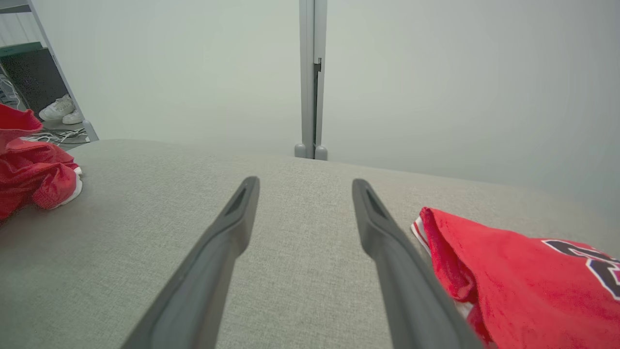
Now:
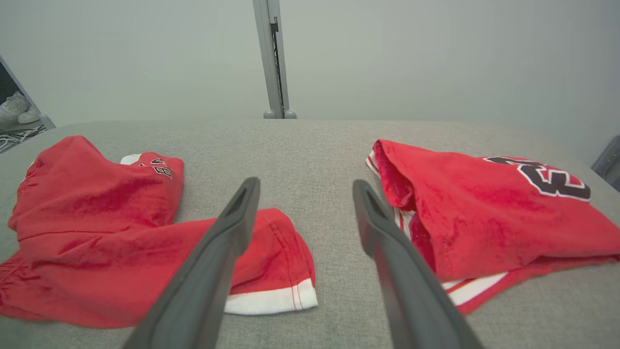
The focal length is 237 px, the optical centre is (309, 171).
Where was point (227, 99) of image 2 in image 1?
[262, 129]
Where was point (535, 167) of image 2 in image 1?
[606, 264]
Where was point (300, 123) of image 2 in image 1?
[336, 169]
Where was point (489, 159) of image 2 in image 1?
[549, 243]
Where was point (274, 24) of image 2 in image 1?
[317, 64]
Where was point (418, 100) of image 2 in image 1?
[456, 151]
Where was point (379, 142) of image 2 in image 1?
[429, 211]
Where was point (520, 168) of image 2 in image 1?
[589, 264]
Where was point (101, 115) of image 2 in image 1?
[141, 129]
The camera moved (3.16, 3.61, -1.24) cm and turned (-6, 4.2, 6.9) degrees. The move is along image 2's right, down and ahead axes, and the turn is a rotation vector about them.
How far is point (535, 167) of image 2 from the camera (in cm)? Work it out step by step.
Match in image 1: (606, 264)
Lens distortion: too large to triangulate
Estimated depth: about 23.6 cm
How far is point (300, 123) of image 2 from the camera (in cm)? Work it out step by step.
Match in image 1: (336, 169)
Lens distortion: small
With the camera's turn undone = (336, 169) rotated by (6, -4.2, -6.9) degrees = (317, 142)
Disparity in y = 142 - 123 = 19 px
Pixels from centre = 142 - 171 = -29 px
Depth = (focal length * move down - pixels from centre * move ahead) / disparity = (237 * 3.61 - (-29) * (-1.24)) / 19 = (855.57 - 35.96) / 19 = 819.61 / 19 = 43.1 cm
